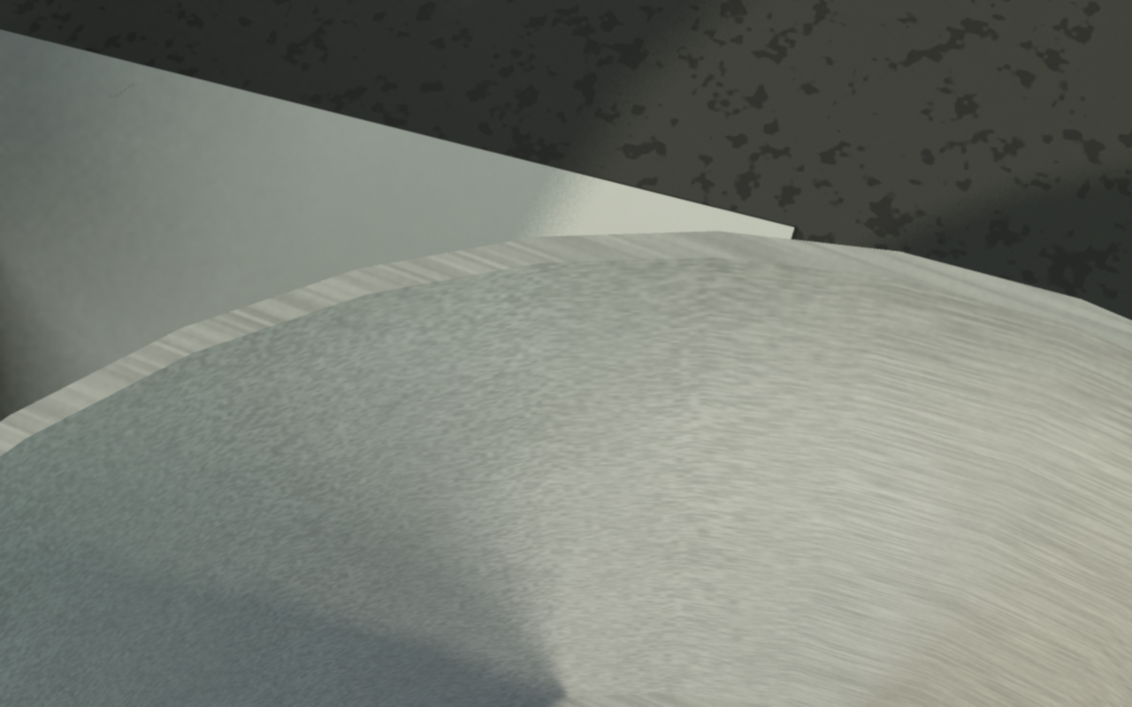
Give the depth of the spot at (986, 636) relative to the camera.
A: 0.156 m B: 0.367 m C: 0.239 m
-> C: 0.239 m
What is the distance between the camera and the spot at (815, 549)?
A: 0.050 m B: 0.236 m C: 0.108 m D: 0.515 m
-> B: 0.236 m
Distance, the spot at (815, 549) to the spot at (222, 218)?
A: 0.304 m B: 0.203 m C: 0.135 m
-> C: 0.135 m
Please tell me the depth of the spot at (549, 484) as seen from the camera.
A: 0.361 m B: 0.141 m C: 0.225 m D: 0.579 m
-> C: 0.225 m
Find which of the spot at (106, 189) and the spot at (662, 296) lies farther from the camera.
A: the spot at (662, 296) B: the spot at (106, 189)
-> B: the spot at (106, 189)
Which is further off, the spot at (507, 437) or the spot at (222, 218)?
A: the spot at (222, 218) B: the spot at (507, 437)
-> A: the spot at (222, 218)
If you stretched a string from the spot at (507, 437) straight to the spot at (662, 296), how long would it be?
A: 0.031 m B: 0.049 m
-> A: 0.031 m
